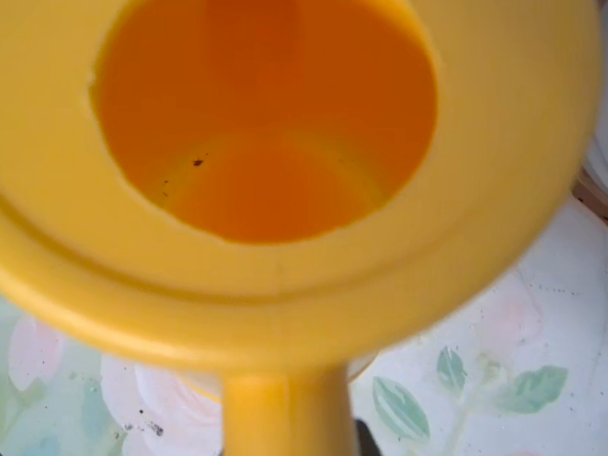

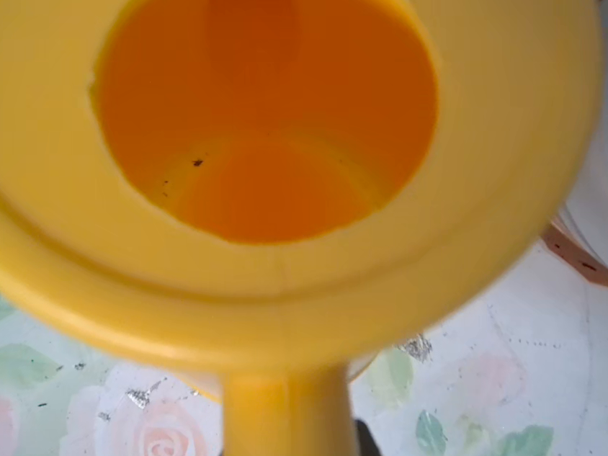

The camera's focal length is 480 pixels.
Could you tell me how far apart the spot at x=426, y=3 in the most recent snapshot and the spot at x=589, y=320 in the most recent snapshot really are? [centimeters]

~22.6 centimeters

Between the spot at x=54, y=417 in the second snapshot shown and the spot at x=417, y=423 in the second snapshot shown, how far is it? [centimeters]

~18.7 centimeters

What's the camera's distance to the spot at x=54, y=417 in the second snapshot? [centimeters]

~26.5 centimeters

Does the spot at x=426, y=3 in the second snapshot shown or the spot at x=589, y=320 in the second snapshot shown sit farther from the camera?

The spot at x=589, y=320 in the second snapshot shown

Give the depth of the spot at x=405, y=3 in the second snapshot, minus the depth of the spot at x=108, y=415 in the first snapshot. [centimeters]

-22.1 centimeters

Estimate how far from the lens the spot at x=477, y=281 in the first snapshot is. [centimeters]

~5.4 centimeters

